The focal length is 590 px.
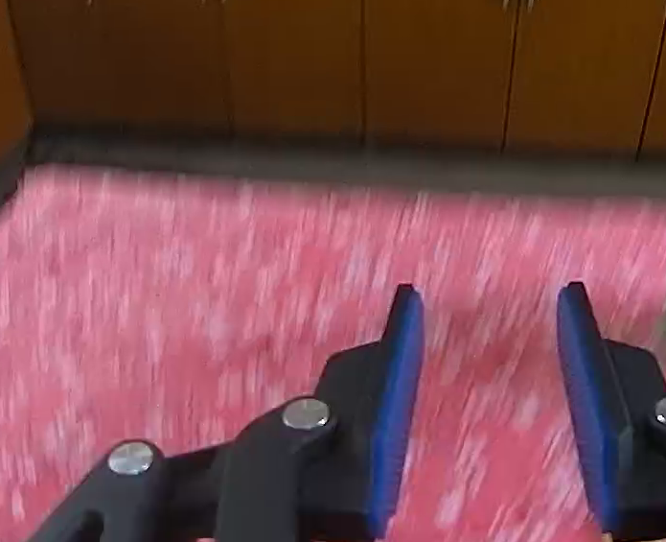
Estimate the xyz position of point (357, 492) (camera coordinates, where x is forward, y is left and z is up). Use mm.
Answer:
(75, -2, -30)

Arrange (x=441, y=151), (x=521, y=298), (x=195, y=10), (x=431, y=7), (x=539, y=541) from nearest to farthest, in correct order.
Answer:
(x=539, y=541)
(x=521, y=298)
(x=431, y=7)
(x=195, y=10)
(x=441, y=151)

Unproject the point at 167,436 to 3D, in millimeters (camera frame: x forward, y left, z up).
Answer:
(301, 92, -90)

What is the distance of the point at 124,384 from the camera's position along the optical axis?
326mm

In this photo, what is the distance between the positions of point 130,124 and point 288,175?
0.567m

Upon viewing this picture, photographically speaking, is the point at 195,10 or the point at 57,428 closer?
the point at 57,428

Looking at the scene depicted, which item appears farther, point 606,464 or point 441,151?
point 441,151

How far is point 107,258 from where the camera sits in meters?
0.405

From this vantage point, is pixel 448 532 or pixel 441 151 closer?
pixel 448 532

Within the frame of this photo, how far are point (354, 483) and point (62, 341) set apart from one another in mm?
328

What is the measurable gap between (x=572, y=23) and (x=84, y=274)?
1281 millimetres

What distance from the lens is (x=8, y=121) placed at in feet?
5.509

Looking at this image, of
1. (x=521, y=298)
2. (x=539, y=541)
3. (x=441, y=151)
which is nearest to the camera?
(x=539, y=541)

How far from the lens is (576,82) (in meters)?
1.354

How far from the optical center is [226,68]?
1.533 metres

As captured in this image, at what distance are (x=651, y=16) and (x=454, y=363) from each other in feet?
4.216

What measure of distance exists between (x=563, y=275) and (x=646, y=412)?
1.002 feet

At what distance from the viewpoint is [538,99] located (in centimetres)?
140.8

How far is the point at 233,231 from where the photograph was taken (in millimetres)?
422

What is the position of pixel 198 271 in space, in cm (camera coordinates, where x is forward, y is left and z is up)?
(39.3, 9.1, -0.3)

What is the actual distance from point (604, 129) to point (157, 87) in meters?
1.281

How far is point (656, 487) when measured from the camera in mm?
66

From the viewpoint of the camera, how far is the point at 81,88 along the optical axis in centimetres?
168.9
